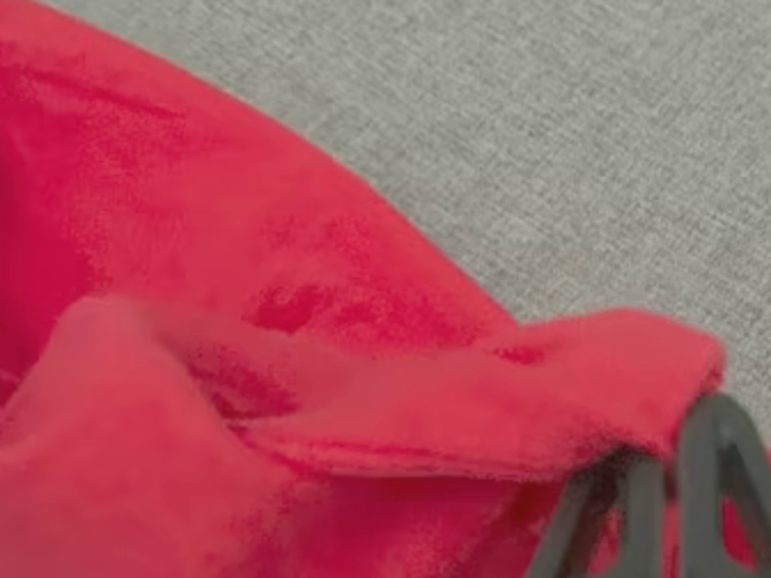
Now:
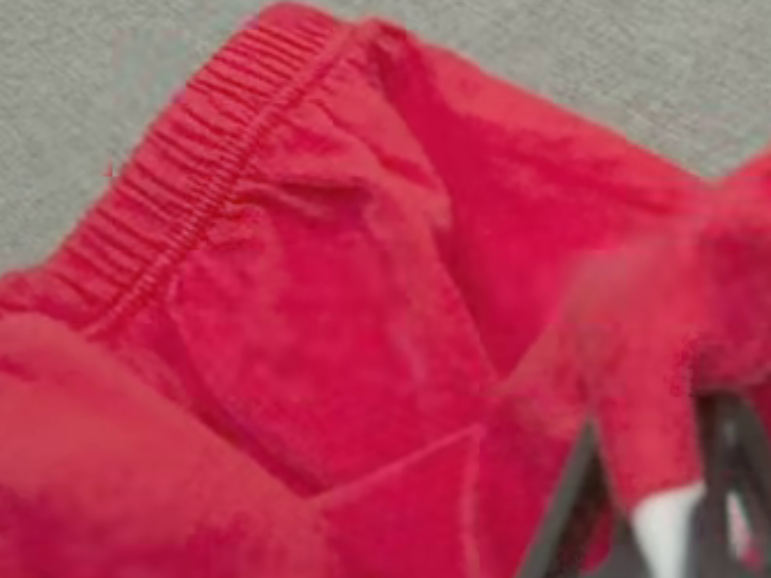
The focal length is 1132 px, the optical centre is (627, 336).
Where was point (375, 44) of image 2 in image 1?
out of view
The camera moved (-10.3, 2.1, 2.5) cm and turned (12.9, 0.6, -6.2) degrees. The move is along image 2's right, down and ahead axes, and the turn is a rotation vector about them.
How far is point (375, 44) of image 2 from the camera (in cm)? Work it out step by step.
Match in image 1: out of view, so can't triangulate
Estimated depth ≈ 22.2 cm
